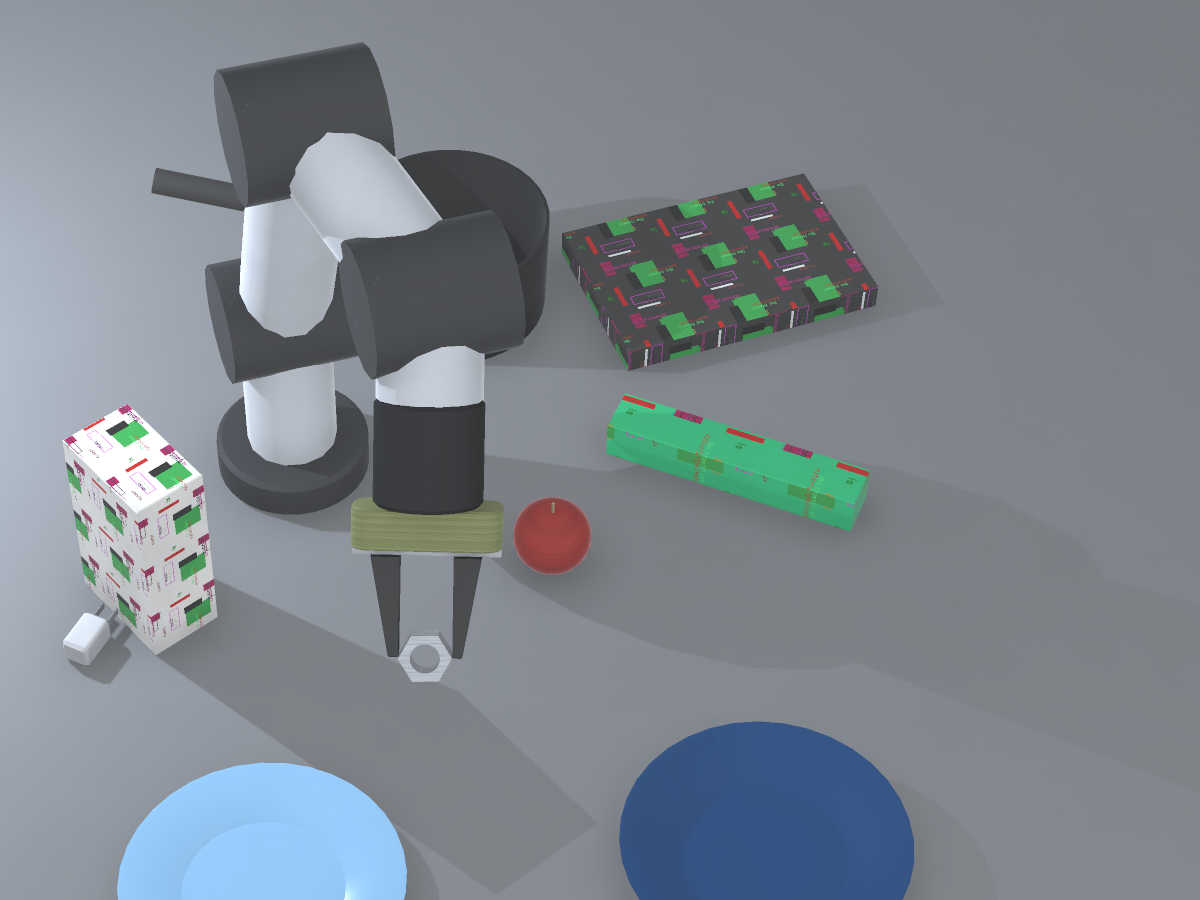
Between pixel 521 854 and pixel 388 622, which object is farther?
pixel 521 854

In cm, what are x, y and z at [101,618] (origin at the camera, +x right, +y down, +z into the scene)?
(-38.5, 13.0, 215.8)

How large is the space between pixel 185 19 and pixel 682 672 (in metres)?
0.907

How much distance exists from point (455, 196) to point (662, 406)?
300 millimetres

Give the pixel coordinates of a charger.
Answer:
[88, 636]

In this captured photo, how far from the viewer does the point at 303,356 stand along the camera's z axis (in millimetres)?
2152

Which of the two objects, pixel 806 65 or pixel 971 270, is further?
pixel 806 65

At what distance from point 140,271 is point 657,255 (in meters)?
0.453

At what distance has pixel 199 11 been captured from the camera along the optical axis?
2.692 meters

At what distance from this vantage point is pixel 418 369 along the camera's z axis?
6.016ft

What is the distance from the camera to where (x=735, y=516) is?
7.474ft

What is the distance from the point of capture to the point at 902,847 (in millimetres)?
2037

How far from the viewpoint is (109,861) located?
203.3cm

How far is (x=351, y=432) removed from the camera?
7.478ft

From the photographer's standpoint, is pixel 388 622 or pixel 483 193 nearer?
pixel 388 622

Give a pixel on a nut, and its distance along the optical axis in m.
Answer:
(425, 672), 1.902 m

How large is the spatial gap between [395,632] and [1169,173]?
3.370 ft

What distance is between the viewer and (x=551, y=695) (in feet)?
7.048

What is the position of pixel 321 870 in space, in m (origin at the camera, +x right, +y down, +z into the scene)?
(-0.202, 0.305, 2.029)
